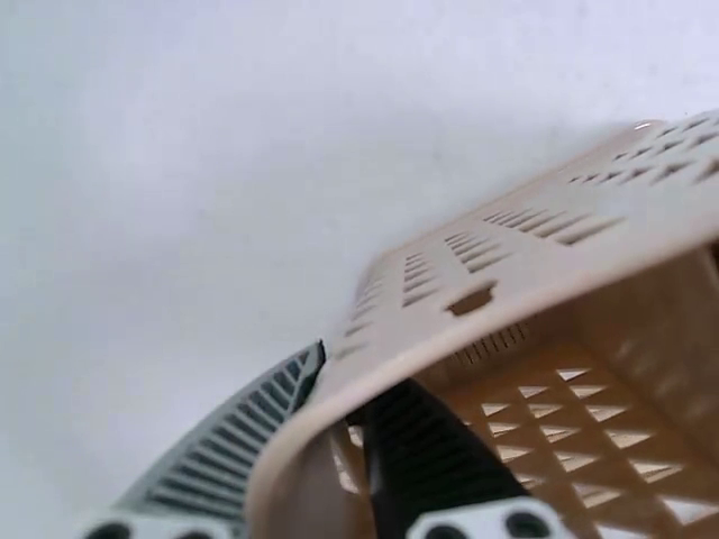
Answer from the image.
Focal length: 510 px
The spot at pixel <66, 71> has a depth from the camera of 23.5 cm.
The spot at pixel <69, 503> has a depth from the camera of 24.9 cm.
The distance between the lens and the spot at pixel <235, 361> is 23.3 cm.
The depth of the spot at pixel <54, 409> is 24.6 cm.
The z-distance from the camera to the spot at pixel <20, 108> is 23.9 cm.
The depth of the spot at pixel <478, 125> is 21.0 cm.
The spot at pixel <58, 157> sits 23.8 cm from the camera.
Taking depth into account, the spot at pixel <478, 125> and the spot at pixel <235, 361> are 14.8 cm apart.
